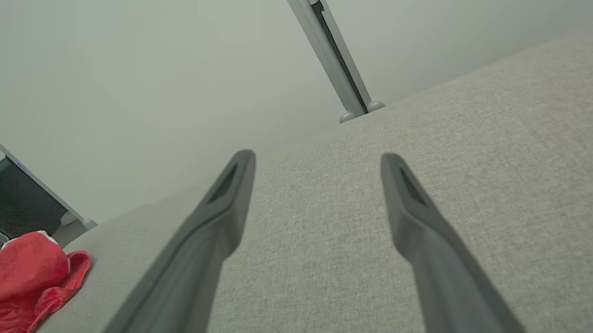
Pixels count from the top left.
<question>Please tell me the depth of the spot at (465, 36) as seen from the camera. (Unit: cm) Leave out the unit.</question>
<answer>59.1</answer>
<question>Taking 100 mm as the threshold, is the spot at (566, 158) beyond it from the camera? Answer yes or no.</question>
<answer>Yes</answer>
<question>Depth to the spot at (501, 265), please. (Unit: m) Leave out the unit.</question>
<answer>0.180</answer>
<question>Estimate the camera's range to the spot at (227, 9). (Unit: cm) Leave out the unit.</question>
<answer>65.1</answer>
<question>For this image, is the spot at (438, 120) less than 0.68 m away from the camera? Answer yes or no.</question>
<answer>Yes</answer>
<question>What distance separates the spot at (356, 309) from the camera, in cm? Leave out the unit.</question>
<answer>21.0</answer>
